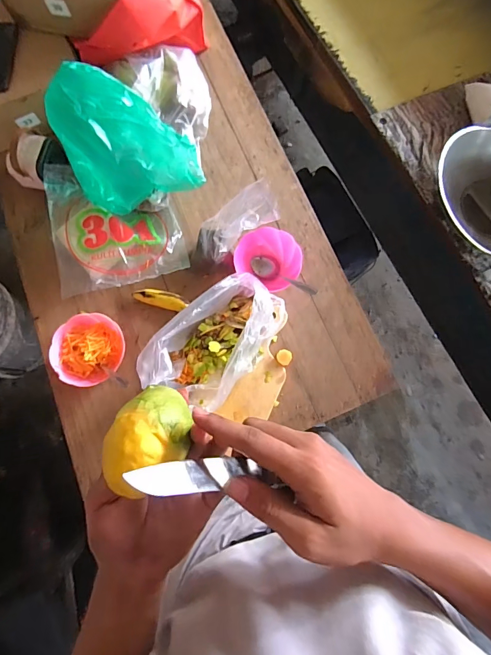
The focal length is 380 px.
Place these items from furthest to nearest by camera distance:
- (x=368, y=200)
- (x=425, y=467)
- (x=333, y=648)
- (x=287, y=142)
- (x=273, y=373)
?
(x=287, y=142), (x=425, y=467), (x=368, y=200), (x=273, y=373), (x=333, y=648)

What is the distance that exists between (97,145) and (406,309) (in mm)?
1321

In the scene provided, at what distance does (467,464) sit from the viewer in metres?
1.46

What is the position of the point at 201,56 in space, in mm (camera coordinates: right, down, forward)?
(-104, -646, 863)

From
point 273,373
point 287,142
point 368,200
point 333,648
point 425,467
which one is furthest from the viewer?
point 287,142

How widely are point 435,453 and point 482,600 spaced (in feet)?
4.29

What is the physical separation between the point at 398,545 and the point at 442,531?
4.8 cm

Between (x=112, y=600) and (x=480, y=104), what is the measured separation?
1.10 metres

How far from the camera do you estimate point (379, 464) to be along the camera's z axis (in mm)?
1437

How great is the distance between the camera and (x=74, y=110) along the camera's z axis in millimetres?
606

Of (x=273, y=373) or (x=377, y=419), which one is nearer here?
(x=273, y=373)

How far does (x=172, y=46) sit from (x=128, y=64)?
113 mm

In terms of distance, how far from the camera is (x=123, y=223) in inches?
29.42

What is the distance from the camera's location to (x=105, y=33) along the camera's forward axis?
67.7 cm

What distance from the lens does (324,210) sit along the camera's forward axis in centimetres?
145.6

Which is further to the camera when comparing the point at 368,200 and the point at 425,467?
the point at 425,467

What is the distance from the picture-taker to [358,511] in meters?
0.28

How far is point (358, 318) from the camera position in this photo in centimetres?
74.5

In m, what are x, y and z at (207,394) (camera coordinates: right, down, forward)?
(-0.062, 0.108, 0.648)

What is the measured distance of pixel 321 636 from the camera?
26.4 centimetres

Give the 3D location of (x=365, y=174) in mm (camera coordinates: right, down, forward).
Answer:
(414, -531, 1273)

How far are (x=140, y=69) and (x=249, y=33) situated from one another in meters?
1.15
